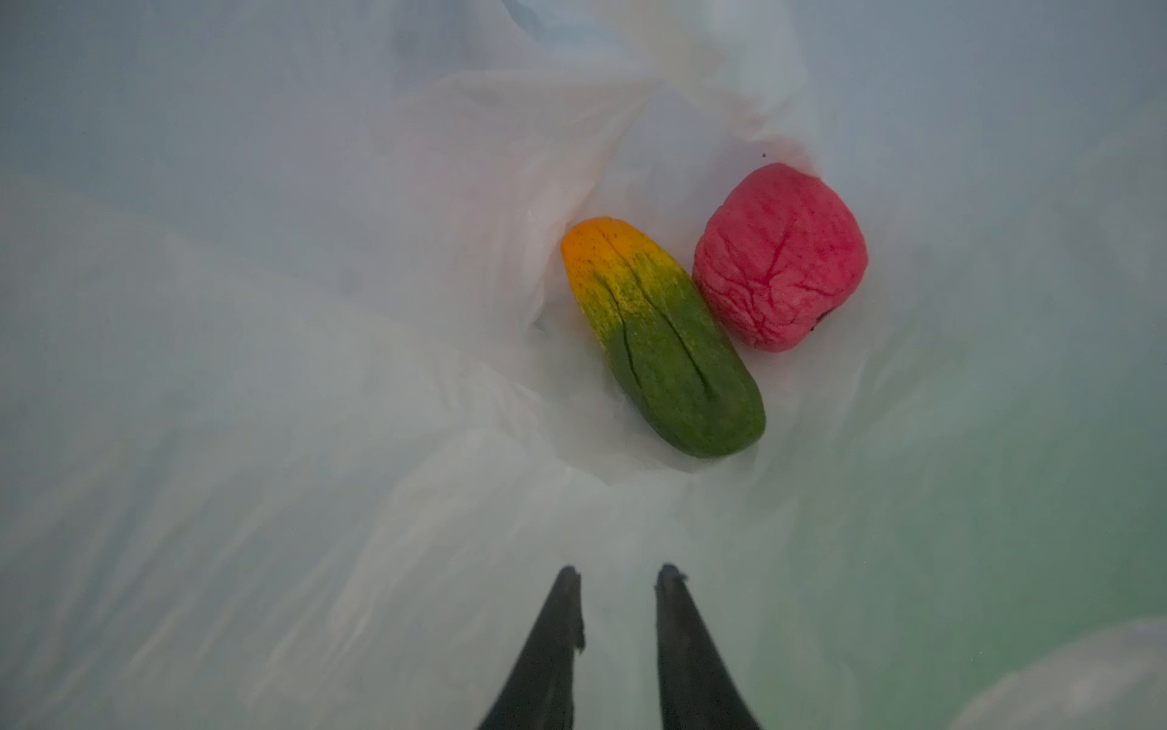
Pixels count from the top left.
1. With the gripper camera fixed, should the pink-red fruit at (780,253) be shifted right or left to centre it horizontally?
left
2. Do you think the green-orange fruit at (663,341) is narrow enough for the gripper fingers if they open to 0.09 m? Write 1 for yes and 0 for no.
1
